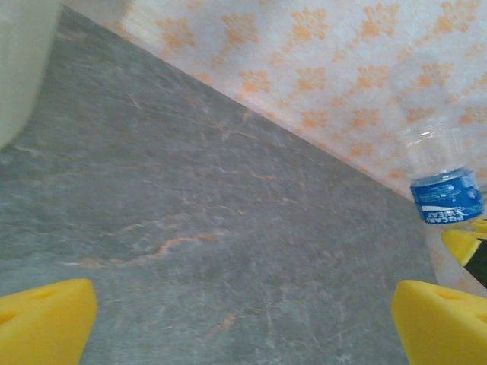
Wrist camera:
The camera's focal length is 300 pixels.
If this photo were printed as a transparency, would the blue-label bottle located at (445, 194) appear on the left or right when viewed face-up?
Right.
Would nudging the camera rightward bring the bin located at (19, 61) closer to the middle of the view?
No.
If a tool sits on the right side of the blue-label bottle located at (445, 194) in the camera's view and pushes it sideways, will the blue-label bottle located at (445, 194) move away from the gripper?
No.
